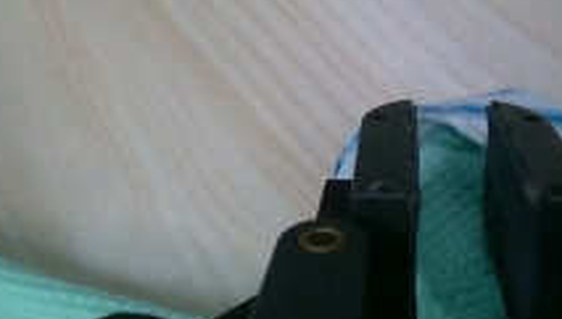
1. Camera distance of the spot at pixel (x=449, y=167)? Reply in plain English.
In this image, the depth of the spot at pixel (x=449, y=167) is roughly 0.106 m.
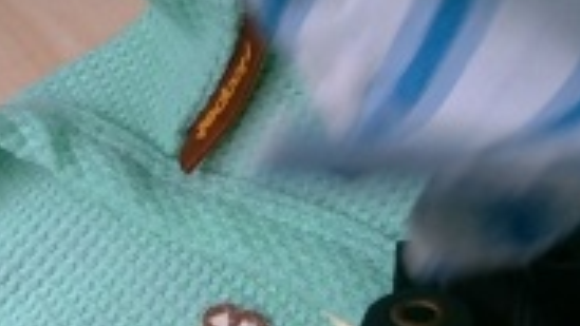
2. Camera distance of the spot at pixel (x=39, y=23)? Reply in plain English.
In this image, the depth of the spot at pixel (x=39, y=23) is roughly 0.165 m.
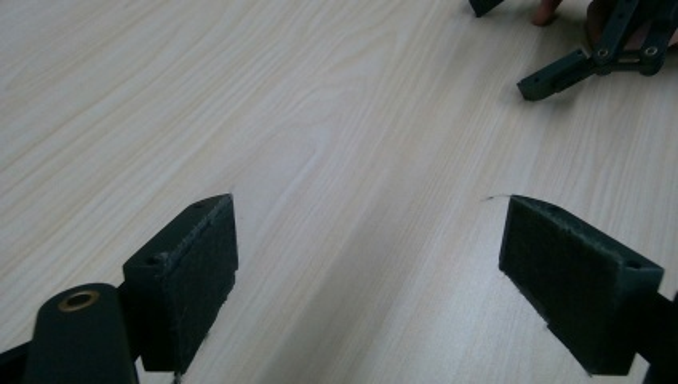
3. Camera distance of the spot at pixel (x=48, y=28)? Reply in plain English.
In this image, the depth of the spot at pixel (x=48, y=28) is roughly 0.249 m.
